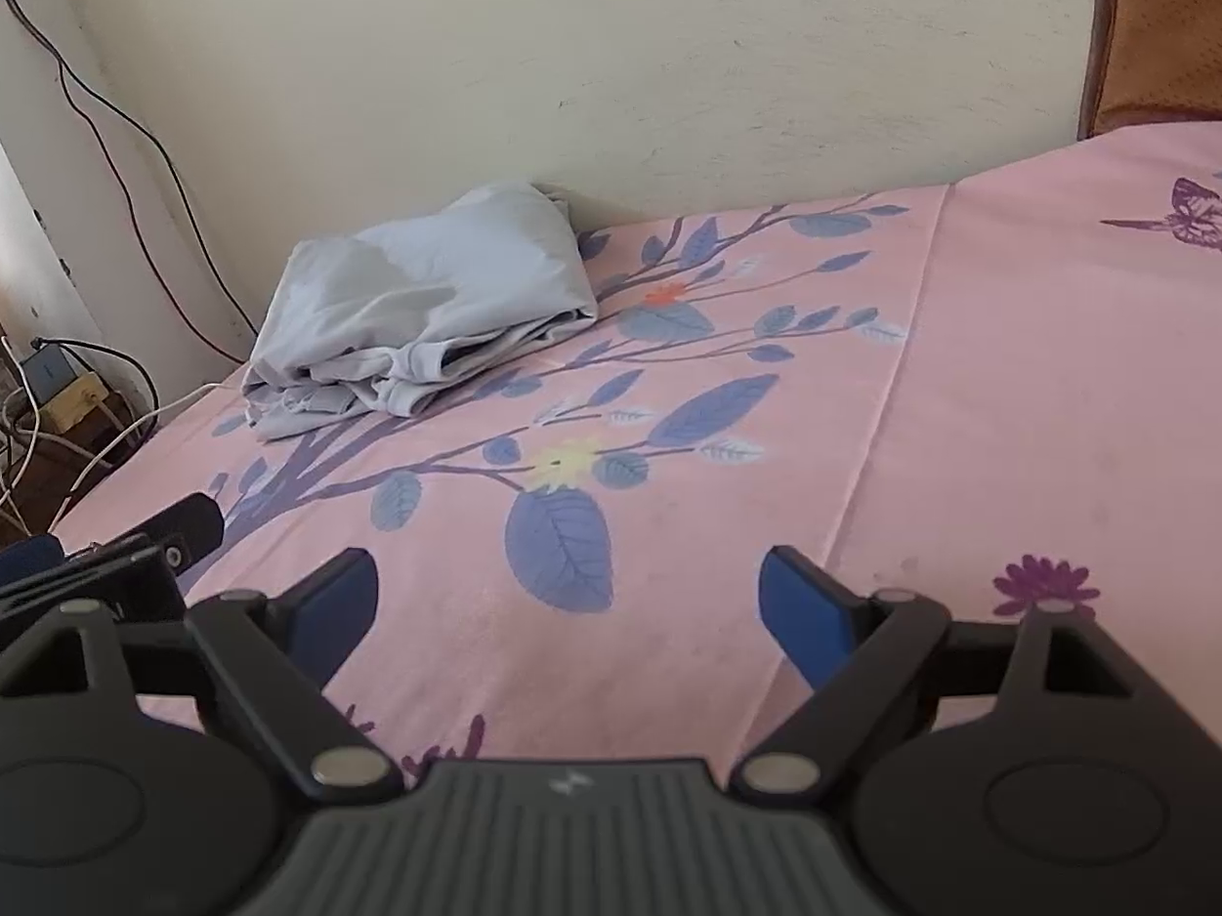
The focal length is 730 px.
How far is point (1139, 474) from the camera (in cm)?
13.7
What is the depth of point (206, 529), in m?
0.190
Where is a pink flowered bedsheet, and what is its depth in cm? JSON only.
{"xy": [1078, 378], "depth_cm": 17.6}
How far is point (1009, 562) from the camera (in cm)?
14.1
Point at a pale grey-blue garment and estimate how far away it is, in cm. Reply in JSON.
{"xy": [389, 316], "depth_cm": 39.5}
